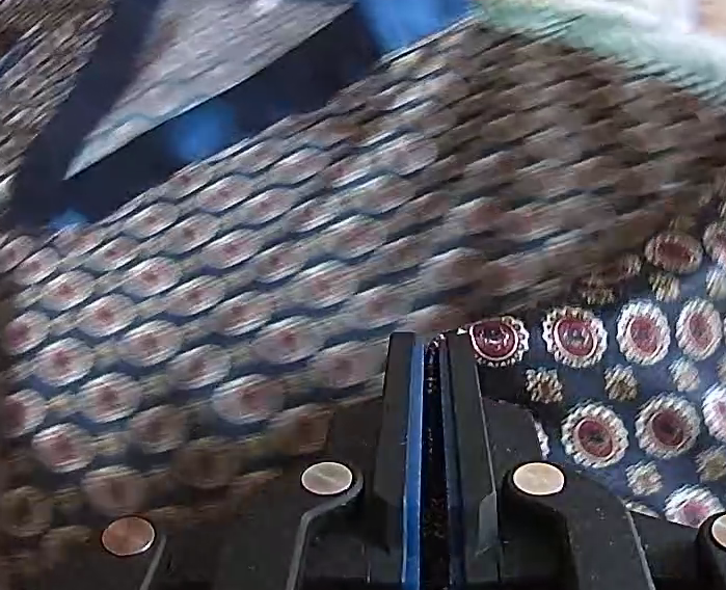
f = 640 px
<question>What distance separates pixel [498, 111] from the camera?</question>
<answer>Its depth is about 25.9 cm.</answer>
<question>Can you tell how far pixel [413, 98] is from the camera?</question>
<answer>About 26.5 cm.</answer>
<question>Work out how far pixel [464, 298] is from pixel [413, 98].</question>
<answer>10.6 cm</answer>
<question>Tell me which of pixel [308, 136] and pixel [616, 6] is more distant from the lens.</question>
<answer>pixel [616, 6]</answer>
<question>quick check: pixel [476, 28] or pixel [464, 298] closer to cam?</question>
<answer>Closer: pixel [464, 298]</answer>
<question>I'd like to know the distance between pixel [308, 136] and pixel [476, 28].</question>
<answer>Approximately 10.8 cm.</answer>
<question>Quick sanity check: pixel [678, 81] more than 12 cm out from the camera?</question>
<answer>yes</answer>
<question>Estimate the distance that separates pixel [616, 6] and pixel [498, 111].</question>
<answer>Around 75.9 cm.</answer>
